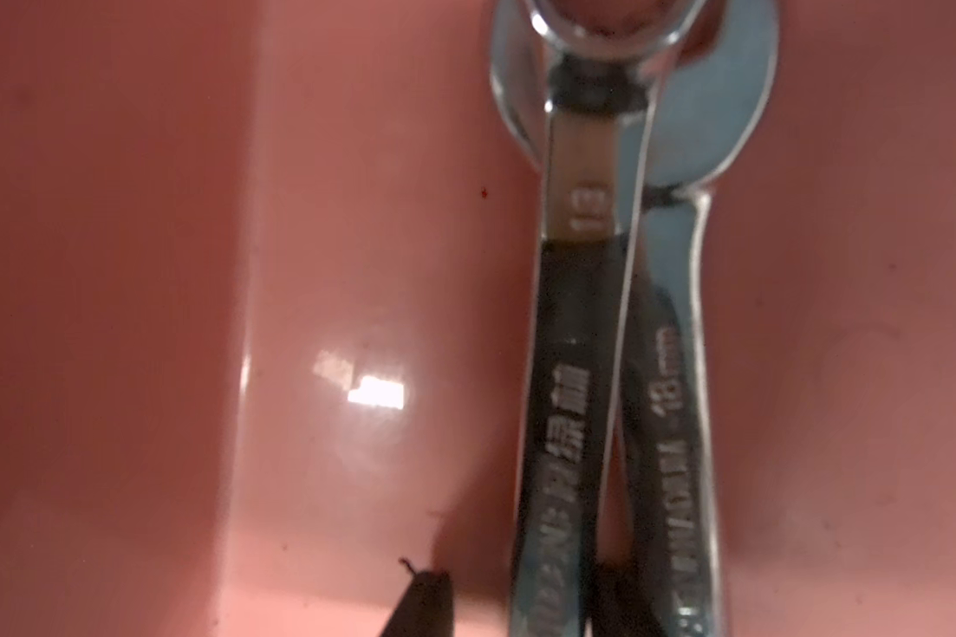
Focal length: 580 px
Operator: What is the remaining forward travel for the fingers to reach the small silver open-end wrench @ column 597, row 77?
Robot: In the gripper's forward direction, the gap from the tips to the small silver open-end wrench @ column 597, row 77 measures 0.2 inches.
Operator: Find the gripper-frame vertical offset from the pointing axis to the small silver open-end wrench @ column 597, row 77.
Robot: The up/down move of the end effector in its own frame that lines it up with the small silver open-end wrench @ column 597, row 77 is 3.0 inches up.
